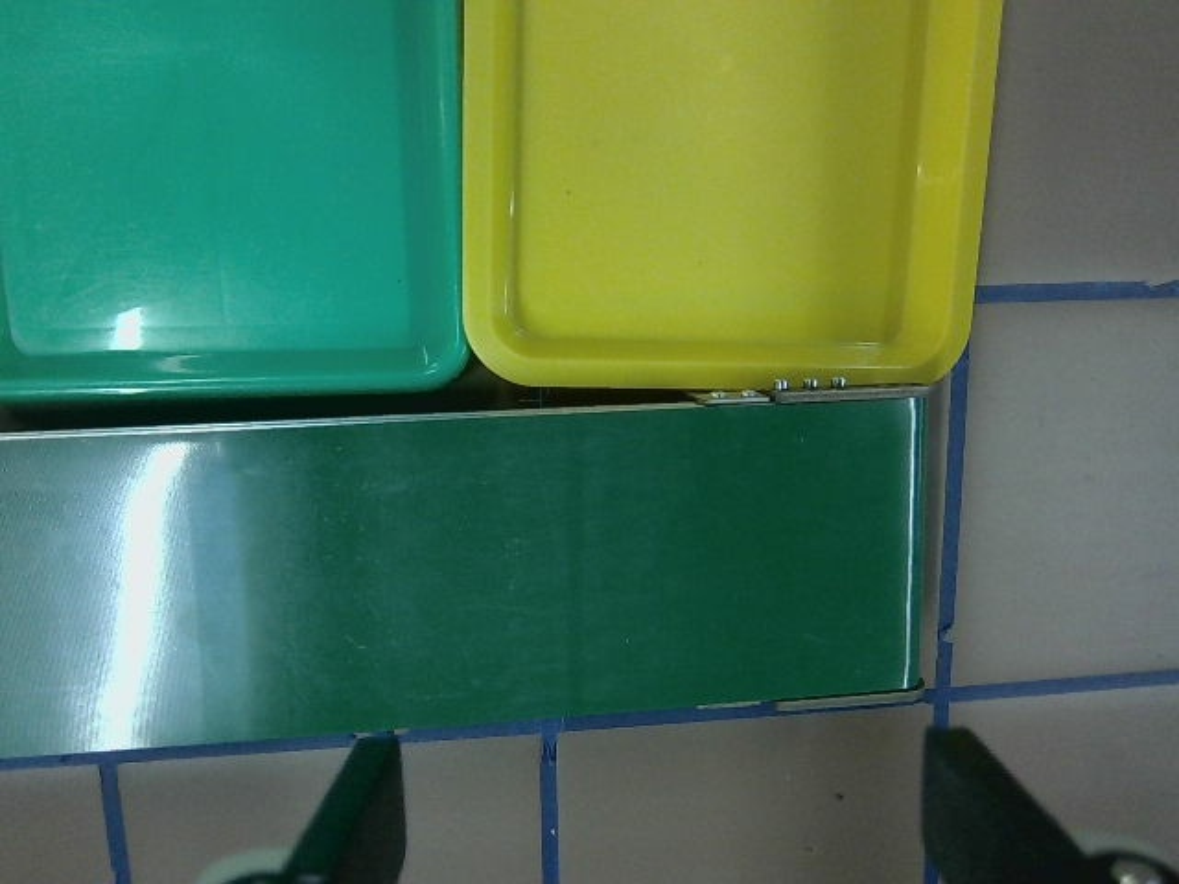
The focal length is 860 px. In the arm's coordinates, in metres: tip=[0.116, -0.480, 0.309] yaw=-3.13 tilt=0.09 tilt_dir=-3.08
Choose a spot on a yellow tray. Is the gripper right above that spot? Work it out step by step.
Yellow tray: at (726, 192)
Going straight down, the gripper lands at: (571, 511)
Error right in the image ≈ 0.090 m
Error up in the image ≈ 0.156 m
Image right, in the arm's axes = (cos(yaw), sin(yaw)) = (cos(-3.13), sin(-3.13)) = (-1.000, -0.012)
Image up, in the arm's axes = (-sin(yaw), cos(yaw)) = (0.012, -1.000)
Move = error right * image right + error up * image up = 0.090 * (-1.000, -0.012) + 0.156 * (0.012, -1.000) = (-0.088, -0.157) m
New position = tip + move = (0.116, -0.480) + (-0.088, -0.157) = (0.028, -0.637) m
Distance to move = sqrt((-0.088)^2 + (-0.157)^2) = 0.180 m
Lined up (within 0.02 m)? 0.180 >= 0.02, so no
